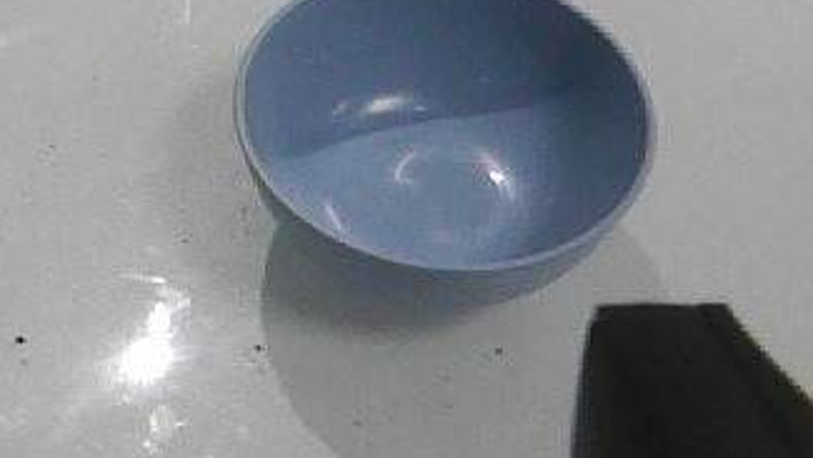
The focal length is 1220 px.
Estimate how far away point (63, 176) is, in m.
0.451
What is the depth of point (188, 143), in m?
0.461
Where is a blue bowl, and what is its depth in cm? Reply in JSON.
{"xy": [444, 131], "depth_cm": 45.3}
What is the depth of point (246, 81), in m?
0.409
